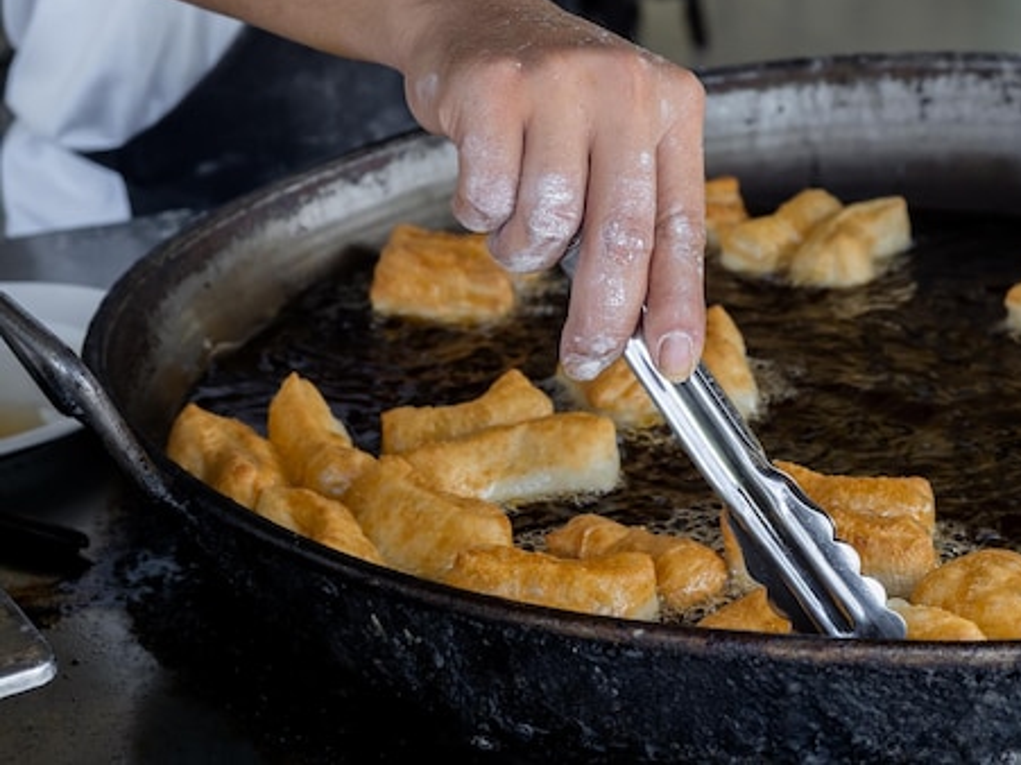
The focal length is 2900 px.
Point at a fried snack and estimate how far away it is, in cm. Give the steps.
Location: (562, 580)
Edges: (451, 569), (657, 591)
Size in the image = sqrt((657 - 451)**2 + (591 - 569)**2) = 207 px
Physical size ~ 9.4 cm
Distance = focal length * physical size / size in the image = 2900 * 9.4 / 207 = 131.7 cm
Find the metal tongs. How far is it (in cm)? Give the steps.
Location: (766, 508)
Edges: (567, 254), (865, 634)
Size in the image = sqrt((865 - 567)**2 + (634 - 254)**2) = 483 px
Physical size ~ 20.2 cm
Distance = focal length * physical size / size in the image = 2900 * 20.2 / 483 = 121.3 cm
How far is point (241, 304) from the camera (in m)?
1.690
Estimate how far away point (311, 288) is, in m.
1.749
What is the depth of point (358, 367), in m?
1.650
